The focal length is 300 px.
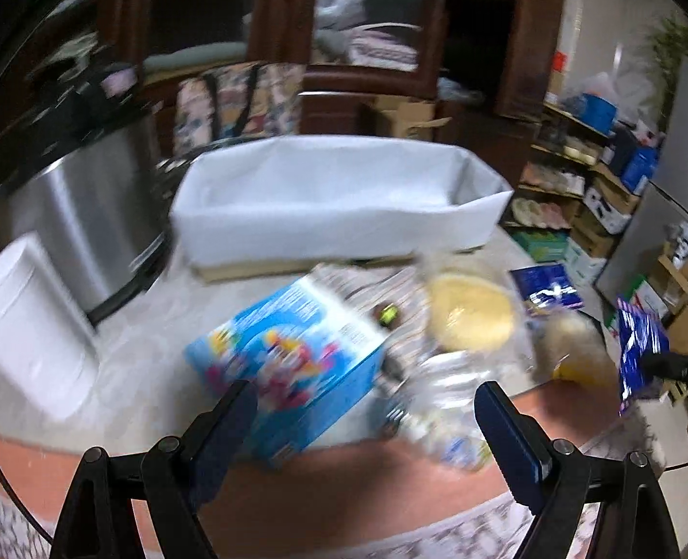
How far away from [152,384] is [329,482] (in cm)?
15.7

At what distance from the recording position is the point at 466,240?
0.31m

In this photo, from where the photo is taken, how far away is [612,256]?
1.06 metres

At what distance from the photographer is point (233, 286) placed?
11.22 inches

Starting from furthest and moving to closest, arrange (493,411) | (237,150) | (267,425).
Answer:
(237,150), (267,425), (493,411)

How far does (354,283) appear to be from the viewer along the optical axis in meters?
0.23

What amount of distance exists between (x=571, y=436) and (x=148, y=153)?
49.6 centimetres

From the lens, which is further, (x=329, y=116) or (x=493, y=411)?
(x=329, y=116)

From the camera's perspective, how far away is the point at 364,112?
66.4cm

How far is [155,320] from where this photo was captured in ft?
0.80

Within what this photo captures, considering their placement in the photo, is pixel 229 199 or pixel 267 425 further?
pixel 229 199

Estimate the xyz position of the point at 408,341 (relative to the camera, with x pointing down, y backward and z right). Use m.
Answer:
(0.042, -0.200, 0.044)

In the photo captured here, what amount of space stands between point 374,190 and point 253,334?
28.7 cm

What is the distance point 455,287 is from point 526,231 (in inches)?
51.14

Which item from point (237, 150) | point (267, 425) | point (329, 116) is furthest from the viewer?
point (329, 116)

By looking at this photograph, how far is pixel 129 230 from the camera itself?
0.809ft

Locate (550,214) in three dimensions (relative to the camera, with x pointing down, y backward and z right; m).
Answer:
(-0.350, -1.214, 1.021)

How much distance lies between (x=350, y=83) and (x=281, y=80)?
8.53 inches

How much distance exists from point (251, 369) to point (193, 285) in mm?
173

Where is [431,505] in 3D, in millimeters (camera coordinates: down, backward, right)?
(140, -142, 52)

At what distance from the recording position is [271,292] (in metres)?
0.28

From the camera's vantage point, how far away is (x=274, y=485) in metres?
0.15

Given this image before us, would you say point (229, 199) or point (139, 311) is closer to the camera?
point (139, 311)
